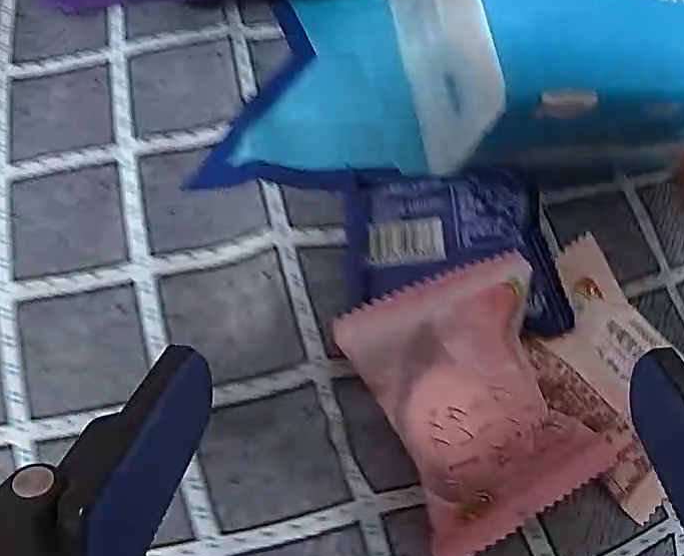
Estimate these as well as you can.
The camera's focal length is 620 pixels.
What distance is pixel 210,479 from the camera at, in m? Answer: 0.149
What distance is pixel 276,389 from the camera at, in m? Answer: 0.161
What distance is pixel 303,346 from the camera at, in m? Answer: 0.166
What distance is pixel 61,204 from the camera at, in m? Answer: 0.169
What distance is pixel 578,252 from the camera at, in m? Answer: 0.186
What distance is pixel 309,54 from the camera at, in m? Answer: 0.200
